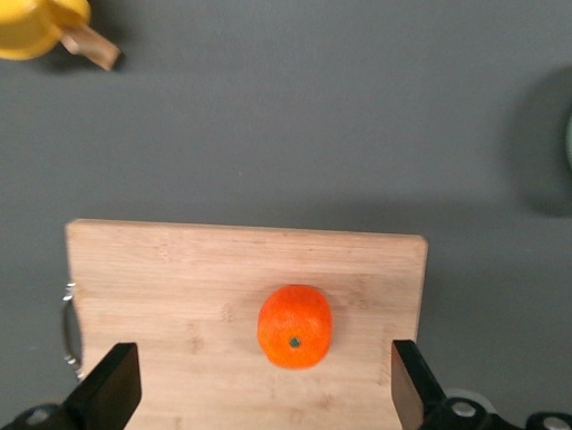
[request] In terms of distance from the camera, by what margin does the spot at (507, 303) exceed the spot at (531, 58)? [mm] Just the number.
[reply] 58
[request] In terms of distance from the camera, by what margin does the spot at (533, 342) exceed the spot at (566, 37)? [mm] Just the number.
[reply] 73
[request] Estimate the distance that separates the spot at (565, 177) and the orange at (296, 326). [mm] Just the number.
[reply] 275
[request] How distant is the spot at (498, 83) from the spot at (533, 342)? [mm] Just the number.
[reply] 254
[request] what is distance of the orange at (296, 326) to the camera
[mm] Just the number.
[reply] 359
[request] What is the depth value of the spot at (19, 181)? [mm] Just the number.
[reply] 404
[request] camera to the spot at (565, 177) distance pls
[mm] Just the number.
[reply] 380
